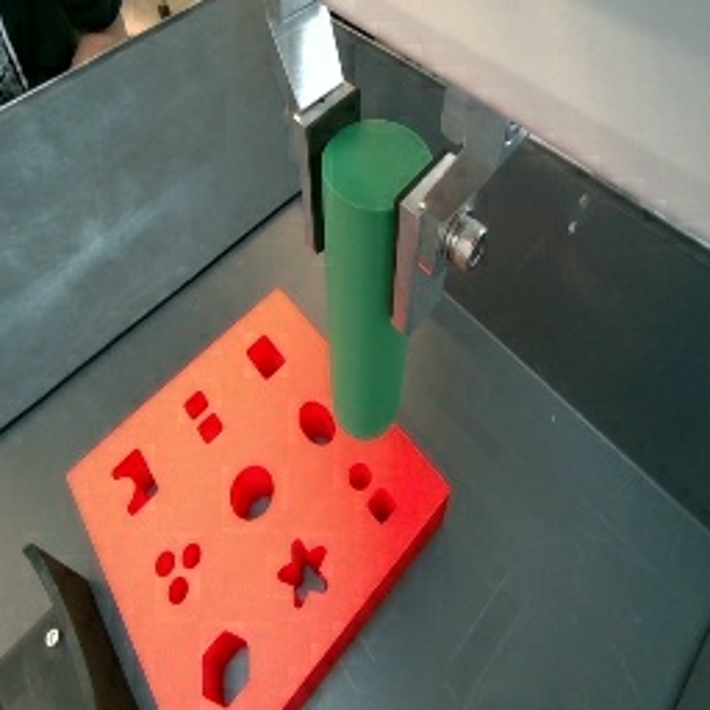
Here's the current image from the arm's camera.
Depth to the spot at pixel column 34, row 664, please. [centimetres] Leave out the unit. 33.9
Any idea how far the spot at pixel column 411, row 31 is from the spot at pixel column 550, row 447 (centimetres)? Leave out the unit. 37.7
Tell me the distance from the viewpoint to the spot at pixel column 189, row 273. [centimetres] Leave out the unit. 51.6
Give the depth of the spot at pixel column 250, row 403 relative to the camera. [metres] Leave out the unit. 0.380
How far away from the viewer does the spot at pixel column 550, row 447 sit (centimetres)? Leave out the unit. 39.7
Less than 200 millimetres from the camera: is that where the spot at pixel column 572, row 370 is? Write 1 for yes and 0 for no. 0
